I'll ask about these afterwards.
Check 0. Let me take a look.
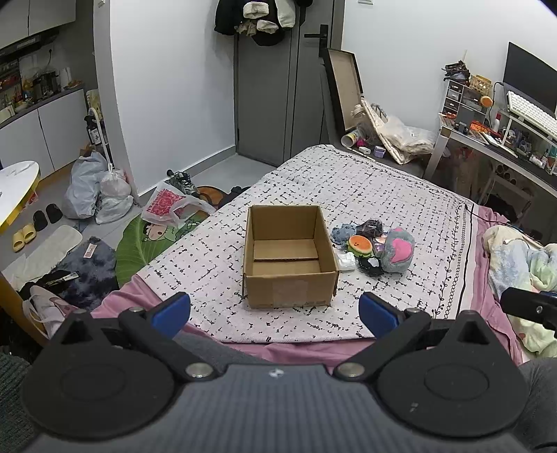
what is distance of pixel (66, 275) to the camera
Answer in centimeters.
around 95.1 centimetres
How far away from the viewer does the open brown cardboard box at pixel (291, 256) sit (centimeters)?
around 55.7 centimetres
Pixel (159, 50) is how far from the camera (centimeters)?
around 103.5 centimetres
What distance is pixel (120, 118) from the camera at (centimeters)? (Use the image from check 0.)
around 107.0 centimetres
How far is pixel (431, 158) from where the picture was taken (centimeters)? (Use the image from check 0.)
around 90.9 centimetres
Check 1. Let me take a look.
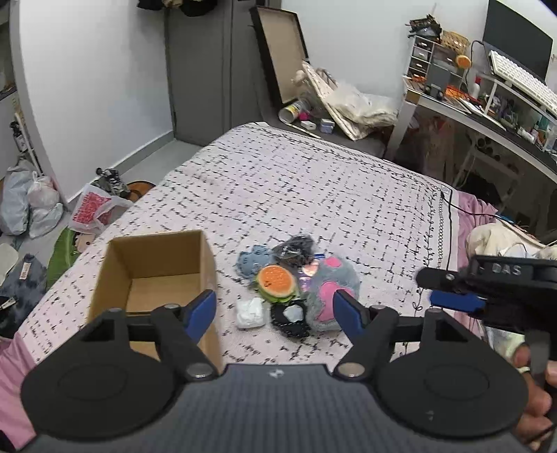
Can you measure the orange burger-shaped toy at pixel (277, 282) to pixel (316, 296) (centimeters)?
around 8.1 centimetres
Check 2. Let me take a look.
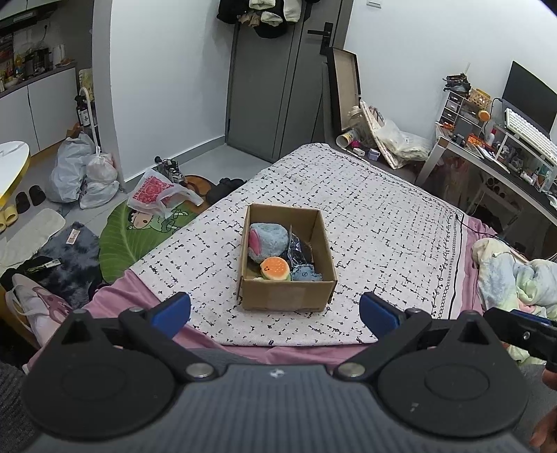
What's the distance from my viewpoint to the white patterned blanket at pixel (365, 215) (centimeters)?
around 69.8 centimetres
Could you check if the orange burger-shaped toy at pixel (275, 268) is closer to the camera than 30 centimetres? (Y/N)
N
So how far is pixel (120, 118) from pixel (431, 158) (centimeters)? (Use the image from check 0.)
around 148.2 centimetres
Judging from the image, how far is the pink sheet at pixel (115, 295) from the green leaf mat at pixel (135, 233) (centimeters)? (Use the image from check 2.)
around 79.7 centimetres
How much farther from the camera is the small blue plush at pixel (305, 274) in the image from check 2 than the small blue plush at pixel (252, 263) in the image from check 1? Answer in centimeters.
6.6 centimetres
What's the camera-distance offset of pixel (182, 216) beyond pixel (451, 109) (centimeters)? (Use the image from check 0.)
around 41.3 centimetres
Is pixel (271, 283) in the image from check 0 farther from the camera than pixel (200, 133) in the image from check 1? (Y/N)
N
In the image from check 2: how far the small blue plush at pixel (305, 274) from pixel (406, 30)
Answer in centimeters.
around 130.5 centimetres
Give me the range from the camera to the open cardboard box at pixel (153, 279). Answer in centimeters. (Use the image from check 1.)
around 38.7 centimetres
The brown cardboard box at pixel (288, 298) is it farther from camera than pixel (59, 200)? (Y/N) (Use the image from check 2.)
N
